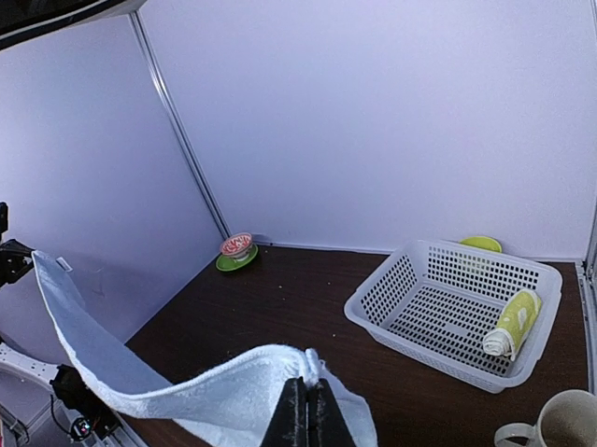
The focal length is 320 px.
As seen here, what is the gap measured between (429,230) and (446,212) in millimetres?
72

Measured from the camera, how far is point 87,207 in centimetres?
78.3

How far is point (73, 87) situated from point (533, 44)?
3.737 ft

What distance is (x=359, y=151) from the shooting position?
2.447 ft

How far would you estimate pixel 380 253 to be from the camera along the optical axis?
2.755 ft

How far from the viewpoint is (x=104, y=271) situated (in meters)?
0.83

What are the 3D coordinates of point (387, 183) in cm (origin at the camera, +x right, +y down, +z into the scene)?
(21.6, -9.8, 74.9)

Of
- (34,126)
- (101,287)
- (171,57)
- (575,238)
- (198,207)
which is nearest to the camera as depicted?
(575,238)

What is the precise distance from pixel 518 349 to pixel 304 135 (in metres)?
0.69

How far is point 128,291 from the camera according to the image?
2.921 ft

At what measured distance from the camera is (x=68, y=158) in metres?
0.72

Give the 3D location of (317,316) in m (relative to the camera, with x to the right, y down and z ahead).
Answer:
(0.043, 0.215, 0.707)

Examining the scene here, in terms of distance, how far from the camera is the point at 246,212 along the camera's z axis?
1.10 meters

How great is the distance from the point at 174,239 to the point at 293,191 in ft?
1.50

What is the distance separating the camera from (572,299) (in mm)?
464

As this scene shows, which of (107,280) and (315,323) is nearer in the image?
(315,323)

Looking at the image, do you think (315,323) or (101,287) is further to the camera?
(101,287)

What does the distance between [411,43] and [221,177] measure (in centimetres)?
75.0

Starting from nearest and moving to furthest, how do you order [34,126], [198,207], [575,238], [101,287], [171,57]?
[575,238] → [34,126] → [101,287] → [171,57] → [198,207]

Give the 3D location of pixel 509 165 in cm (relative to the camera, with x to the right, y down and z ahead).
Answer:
(44.4, -12.2, 55.7)

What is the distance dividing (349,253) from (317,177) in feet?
0.76

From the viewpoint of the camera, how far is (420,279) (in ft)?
2.21

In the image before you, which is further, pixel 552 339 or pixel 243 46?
pixel 243 46
